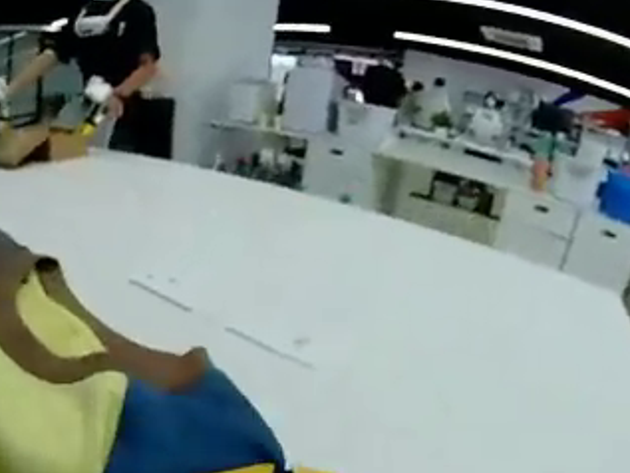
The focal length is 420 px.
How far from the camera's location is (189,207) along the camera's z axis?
84.0 cm

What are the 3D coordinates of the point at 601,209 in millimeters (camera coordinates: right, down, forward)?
(1605, -180, 1969)

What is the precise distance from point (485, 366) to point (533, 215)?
1814mm

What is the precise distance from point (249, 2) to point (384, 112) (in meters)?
1.555

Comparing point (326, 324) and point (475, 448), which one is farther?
point (326, 324)

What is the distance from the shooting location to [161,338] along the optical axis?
1.357ft

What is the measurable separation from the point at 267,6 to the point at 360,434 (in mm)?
3528

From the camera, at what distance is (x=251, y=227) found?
2.531 ft

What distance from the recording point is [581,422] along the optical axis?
1.163 feet

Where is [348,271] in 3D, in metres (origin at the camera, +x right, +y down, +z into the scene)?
(0.053, 0.054, 0.651)

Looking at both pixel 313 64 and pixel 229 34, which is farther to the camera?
pixel 229 34

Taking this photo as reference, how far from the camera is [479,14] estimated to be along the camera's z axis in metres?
5.029

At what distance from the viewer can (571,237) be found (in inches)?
74.92

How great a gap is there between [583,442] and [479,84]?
5911mm

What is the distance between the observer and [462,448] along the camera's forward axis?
32.0 centimetres

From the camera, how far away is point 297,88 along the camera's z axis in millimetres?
2489

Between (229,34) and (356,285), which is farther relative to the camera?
(229,34)
